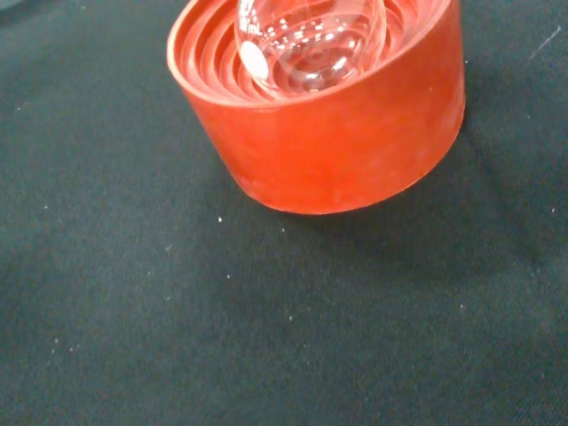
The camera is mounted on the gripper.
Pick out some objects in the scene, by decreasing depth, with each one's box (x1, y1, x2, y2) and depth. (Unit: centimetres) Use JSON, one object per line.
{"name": "clear glass flask", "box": [235, 0, 387, 98], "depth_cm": 16.9}
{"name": "red flask stand", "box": [168, 0, 465, 214], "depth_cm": 15.7}

